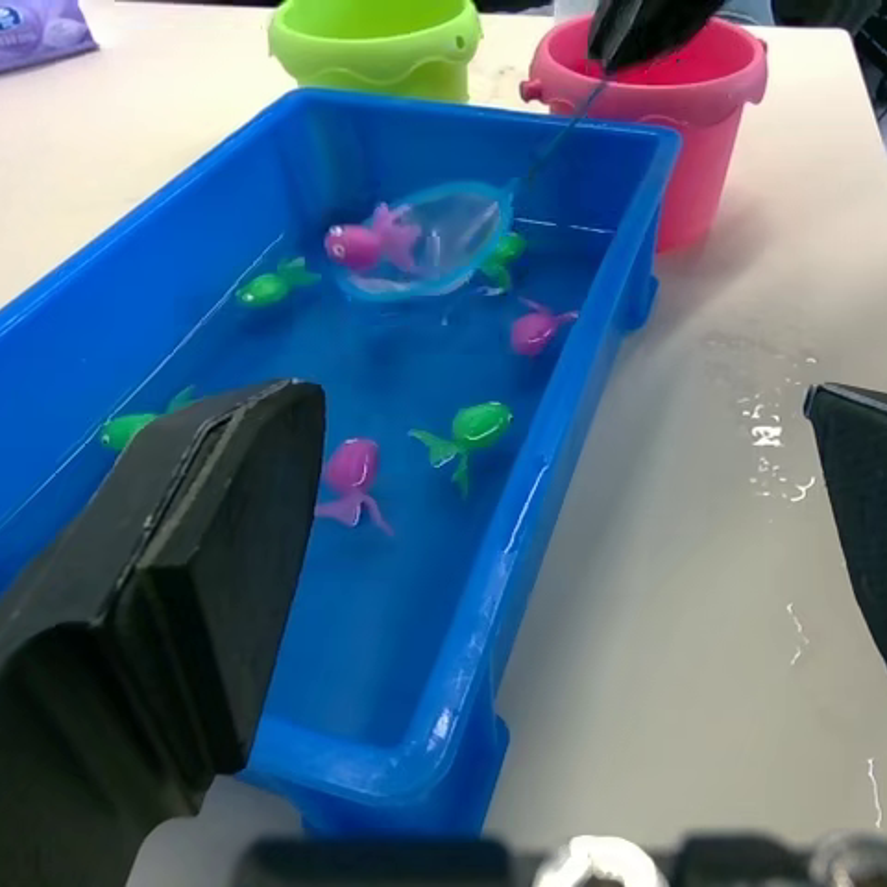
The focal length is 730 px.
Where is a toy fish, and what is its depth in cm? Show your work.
Location: (477, 425)
Endpoints: (435, 466), (496, 401)
Size in the image = sqrt((496 - 435)^2 + (466 - 401)^2) = 89 px
Physical size ≈ 3.2 cm
Depth = focal length * physical size / size in the image = 730 * 3.2 / 89 = 26.2 cm
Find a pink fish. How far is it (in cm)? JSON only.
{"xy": [350, 472], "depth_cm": 25.2}
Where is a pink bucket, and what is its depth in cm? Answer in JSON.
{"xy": [695, 91], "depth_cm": 30.7}
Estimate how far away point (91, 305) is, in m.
0.260
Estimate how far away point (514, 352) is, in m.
0.311
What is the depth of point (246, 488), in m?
0.067
